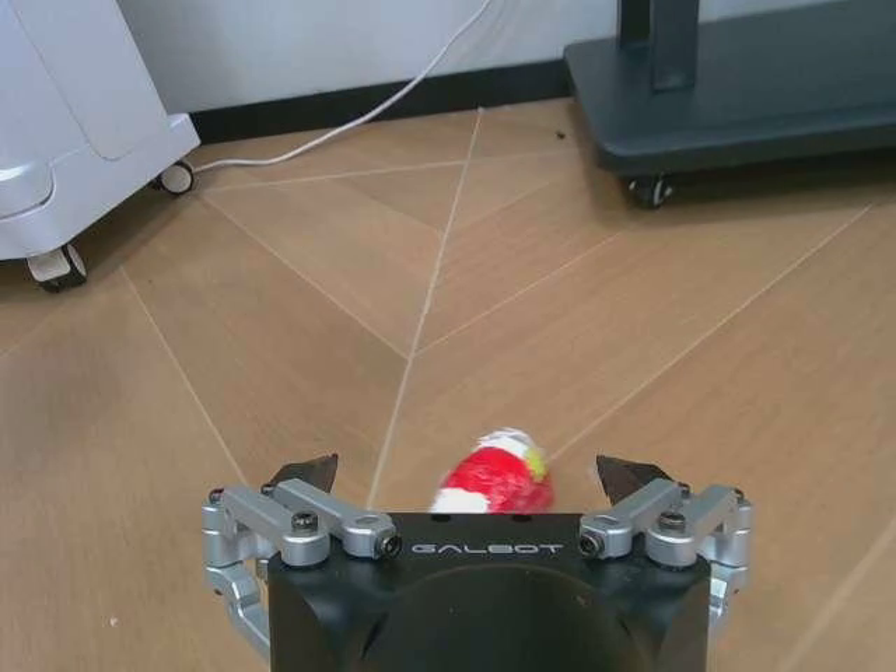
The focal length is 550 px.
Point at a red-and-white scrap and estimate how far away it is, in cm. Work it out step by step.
Pixel: (494, 480)
Edges: (450, 471), (548, 471)
Apparent size = 548 - 450 = 98 px
Real size ≈ 4.7 cm
Distance from the camera = focal length × real size / apparent size = 550 × 4.7 / 98 = 26.4 cm
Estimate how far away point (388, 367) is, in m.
0.411
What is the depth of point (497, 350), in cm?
40.7
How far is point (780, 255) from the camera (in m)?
0.439
